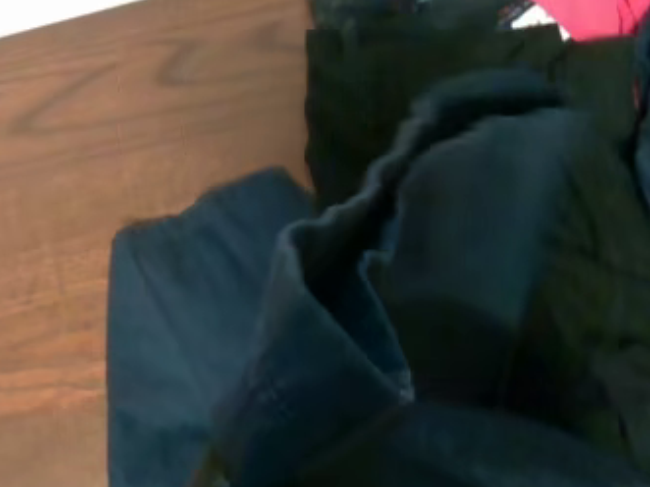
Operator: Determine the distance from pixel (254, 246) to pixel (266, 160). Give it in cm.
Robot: Around 8.2 centimeters.
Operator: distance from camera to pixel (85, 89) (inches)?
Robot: 21.2 inches from the camera.
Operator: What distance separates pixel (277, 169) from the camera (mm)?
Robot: Depth: 513 millimeters.
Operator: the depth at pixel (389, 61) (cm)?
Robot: About 53.5 centimeters from the camera.
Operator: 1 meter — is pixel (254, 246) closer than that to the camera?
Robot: Yes.
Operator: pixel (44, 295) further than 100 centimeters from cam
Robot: No.
